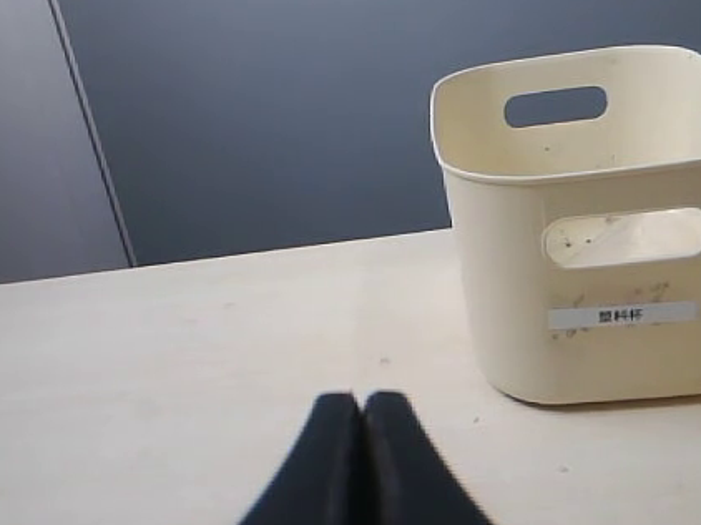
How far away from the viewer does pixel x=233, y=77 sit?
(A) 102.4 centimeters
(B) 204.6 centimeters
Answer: (A)
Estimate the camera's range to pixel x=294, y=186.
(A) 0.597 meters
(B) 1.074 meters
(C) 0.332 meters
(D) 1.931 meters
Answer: (B)
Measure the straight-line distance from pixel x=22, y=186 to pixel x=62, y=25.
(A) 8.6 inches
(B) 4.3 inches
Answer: (A)
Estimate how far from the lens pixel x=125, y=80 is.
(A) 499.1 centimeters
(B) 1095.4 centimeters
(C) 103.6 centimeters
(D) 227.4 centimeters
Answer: (C)
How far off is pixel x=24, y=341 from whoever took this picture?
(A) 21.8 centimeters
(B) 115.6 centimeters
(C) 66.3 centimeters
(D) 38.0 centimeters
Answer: (C)
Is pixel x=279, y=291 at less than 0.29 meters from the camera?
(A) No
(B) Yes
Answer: (A)
